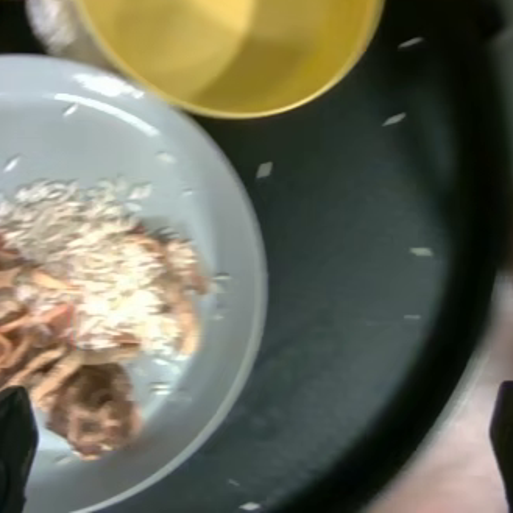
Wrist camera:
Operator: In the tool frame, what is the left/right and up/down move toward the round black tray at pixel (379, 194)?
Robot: right by 5.6 cm, down by 2.2 cm
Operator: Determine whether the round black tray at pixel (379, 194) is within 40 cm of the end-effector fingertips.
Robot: yes
